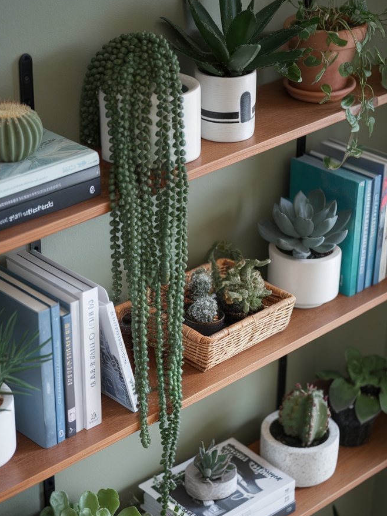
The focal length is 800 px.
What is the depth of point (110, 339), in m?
1.301
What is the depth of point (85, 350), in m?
1.264
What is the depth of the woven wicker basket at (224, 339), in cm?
146.5
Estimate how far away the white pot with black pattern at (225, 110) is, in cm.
130.4
